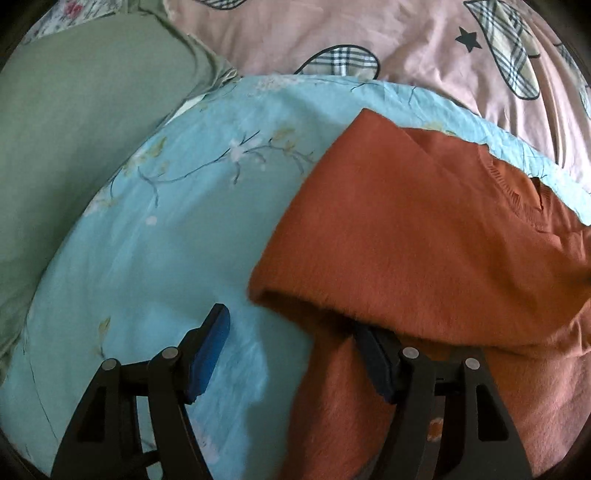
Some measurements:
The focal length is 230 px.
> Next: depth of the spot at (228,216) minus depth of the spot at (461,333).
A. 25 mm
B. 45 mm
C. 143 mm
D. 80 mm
D.
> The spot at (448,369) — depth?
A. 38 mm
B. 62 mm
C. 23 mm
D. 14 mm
B.
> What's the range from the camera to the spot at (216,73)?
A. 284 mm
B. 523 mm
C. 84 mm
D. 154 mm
A.
